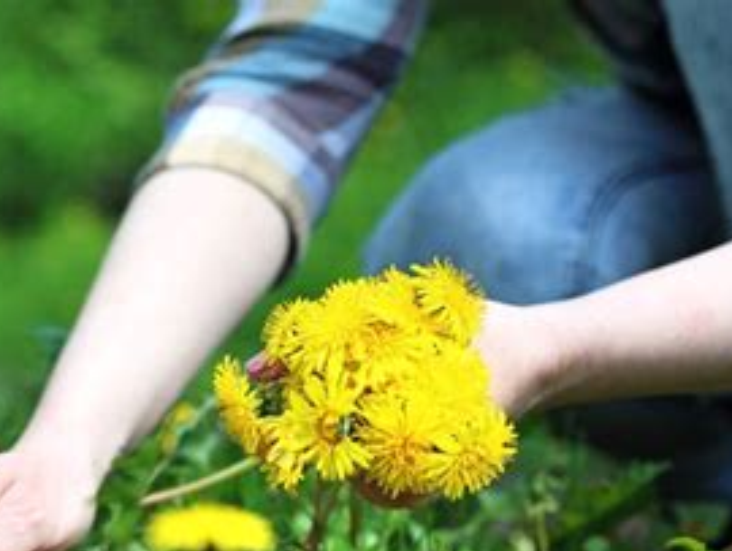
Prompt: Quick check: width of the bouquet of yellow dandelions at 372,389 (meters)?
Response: ~0.12 meters.

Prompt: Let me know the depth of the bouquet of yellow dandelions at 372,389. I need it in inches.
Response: ~46 inches.

